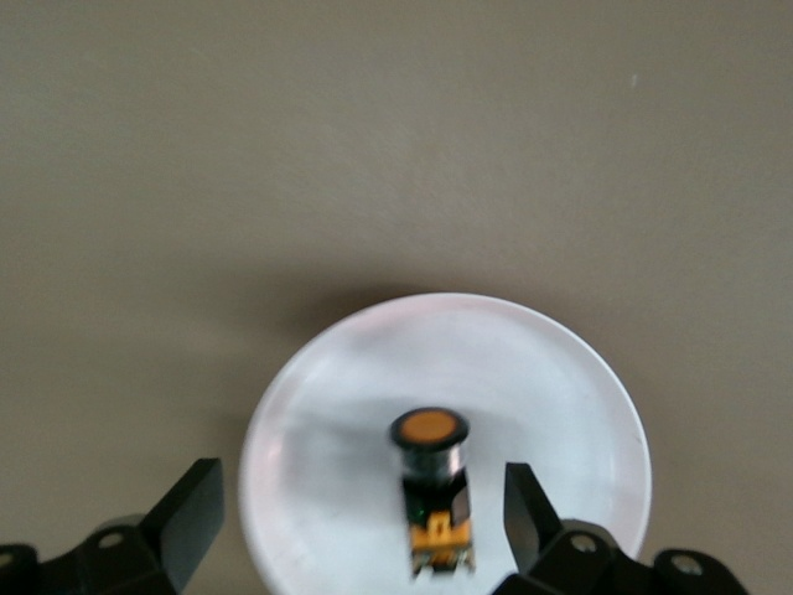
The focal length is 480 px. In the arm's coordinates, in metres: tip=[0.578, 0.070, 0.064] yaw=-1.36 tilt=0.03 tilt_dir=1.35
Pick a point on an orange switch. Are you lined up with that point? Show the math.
Orange switch: pixel (433, 477)
Going straight down, the gripper lands at: (379, 412)
Gap right in the image ≈ 0.023 m
Gap up in the image ≈ -0.016 m
Image right, in the arm's axes = (cos(yaw), sin(yaw)) = (cos(-1.36), sin(-1.36)) = (0.209, -0.978)
Image up, in the arm's axes = (-sin(yaw), cos(yaw)) = (0.978, 0.209)
Move = gap right · image right + gap up · image up = 0.023 · (0.209, -0.978) + (-0.016) · (0.978, 0.209) = (-0.011, -0.026) m
Target = tip + move = (0.578, 0.070) + (-0.011, -0.026) = (0.567, 0.044) m
Distance to move = √((-0.011)² + (-0.026)²) = 0.028 m
Lined up (within 0.02 m)? 0.028 ≥ 0.02, so no
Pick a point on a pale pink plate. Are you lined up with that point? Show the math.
Pale pink plate: pixel (545, 372)
Going straight down, the gripper lands at: (379, 412)
Gap right in the image ≈ 0.077 m
Gap up in the image ≈ 0.019 m
Image right, in the arm's axes = (cos(yaw), sin(yaw)) = (cos(-1.36), sin(-1.36)) = (0.209, -0.978)
Image up, in the arm's axes = (-sin(yaw), cos(yaw)) = (0.978, 0.209)
Move = gap right · image right + gap up · image up = 0.077 · (0.209, -0.978) + 0.019 · (0.978, 0.209) = (0.035, -0.071) m
Target = tip + move = (0.578, 0.070) + (0.035, -0.071) = (0.613, -0.001) m
Distance to move = √(0.035² + (-0.071)²) = 0.079 m
Lined up (within 0.02 m)? 0.079 ≥ 0.02, so no
